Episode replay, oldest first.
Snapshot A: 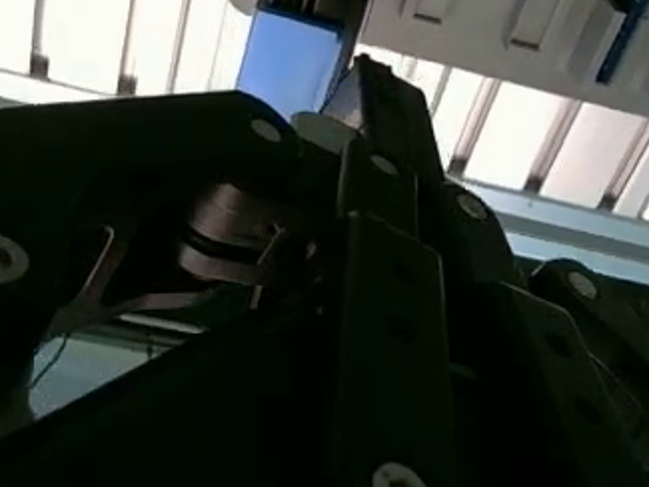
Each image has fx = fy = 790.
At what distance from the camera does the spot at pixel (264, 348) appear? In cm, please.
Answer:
8.7 centimetres
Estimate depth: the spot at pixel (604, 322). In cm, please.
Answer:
11.8 centimetres
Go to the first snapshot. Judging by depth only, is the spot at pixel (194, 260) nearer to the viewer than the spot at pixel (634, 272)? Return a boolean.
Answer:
true
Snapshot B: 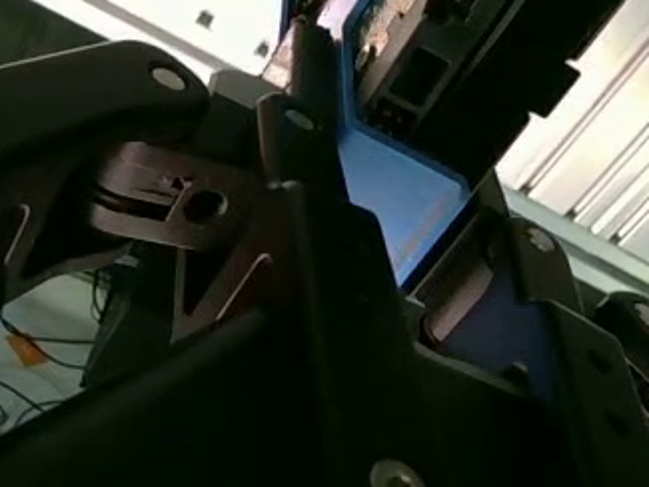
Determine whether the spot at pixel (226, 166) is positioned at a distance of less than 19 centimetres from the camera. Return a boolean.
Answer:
true
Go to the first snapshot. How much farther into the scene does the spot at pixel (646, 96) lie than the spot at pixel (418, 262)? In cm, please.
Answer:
24.3 centimetres
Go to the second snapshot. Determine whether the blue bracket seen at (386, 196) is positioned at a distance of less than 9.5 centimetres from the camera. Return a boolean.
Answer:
false
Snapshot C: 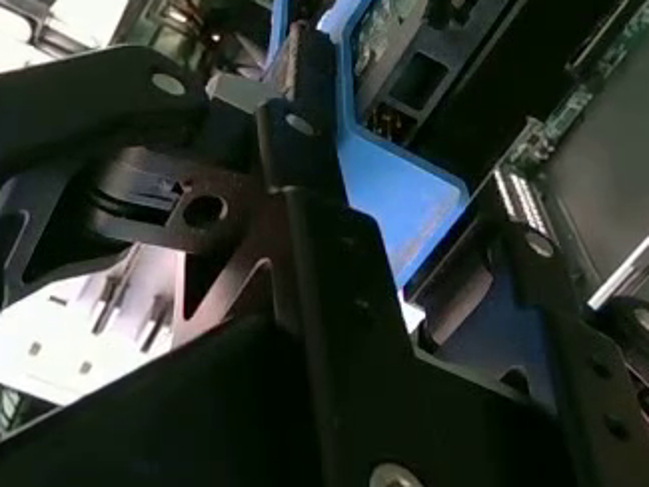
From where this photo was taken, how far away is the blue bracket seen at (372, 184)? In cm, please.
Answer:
13.3 centimetres
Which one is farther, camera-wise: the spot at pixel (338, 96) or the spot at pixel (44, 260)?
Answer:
the spot at pixel (338, 96)
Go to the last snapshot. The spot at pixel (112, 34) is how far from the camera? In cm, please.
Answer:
29.2 centimetres
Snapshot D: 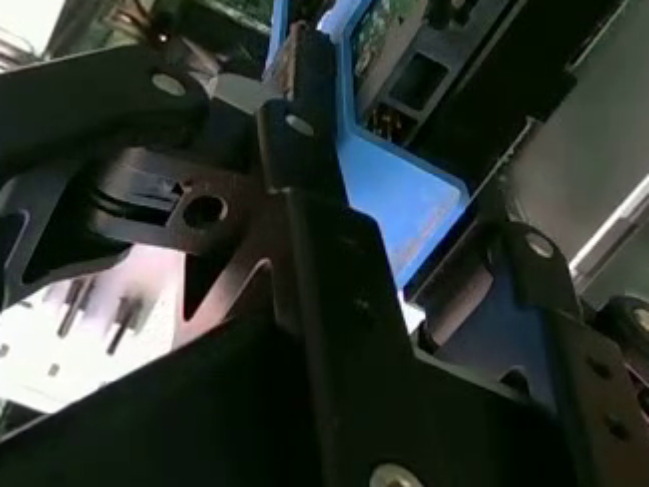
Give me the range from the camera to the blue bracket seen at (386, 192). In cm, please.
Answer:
13.0 centimetres
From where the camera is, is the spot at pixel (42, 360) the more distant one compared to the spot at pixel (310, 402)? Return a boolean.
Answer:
true
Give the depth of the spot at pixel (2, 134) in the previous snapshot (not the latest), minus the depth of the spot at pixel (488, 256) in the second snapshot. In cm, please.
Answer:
-4.5 centimetres
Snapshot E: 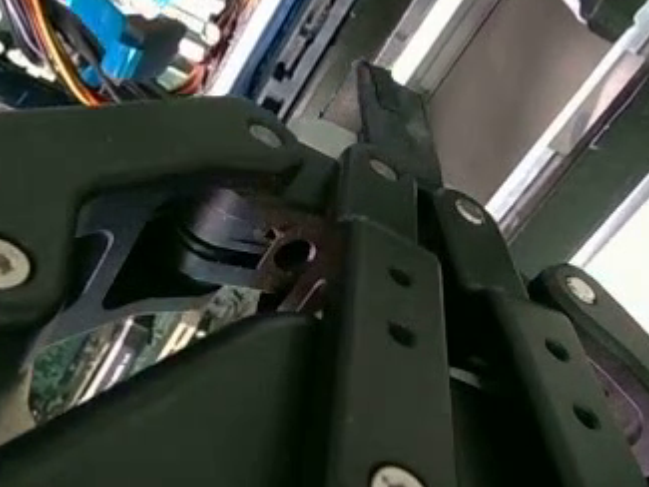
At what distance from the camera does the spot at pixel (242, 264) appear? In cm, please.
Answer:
11.8 centimetres
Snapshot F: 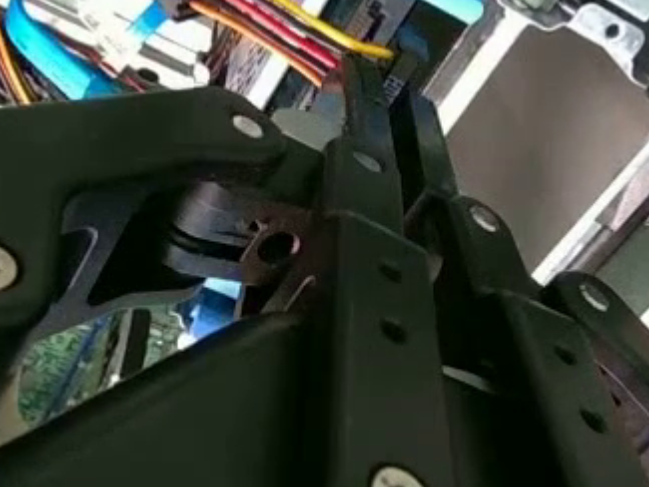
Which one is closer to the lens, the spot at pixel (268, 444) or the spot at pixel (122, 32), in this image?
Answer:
the spot at pixel (268, 444)
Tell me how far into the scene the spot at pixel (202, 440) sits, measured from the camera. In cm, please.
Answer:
7.4 centimetres
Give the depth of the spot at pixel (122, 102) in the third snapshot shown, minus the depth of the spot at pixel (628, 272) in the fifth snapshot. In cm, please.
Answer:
-33.9 centimetres
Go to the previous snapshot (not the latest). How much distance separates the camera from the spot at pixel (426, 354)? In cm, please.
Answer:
8.7 centimetres
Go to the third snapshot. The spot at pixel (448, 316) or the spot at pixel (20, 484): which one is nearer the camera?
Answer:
the spot at pixel (20, 484)
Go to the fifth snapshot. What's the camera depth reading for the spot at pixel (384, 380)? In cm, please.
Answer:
8.0 centimetres
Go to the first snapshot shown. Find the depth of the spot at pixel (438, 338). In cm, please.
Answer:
9.1 centimetres
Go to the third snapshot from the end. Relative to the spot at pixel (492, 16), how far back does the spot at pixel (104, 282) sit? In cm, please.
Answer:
41.9 centimetres
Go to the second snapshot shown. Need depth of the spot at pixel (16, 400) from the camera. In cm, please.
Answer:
162.5 centimetres
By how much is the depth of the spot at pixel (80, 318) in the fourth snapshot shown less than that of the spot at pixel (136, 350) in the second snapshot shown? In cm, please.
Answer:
68.0 centimetres
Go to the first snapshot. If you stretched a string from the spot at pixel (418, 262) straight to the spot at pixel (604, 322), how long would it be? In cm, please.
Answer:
3.5 centimetres
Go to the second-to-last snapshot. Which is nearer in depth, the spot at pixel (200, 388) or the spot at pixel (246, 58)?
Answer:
the spot at pixel (200, 388)
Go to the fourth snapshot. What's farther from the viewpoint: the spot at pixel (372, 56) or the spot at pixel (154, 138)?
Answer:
the spot at pixel (372, 56)
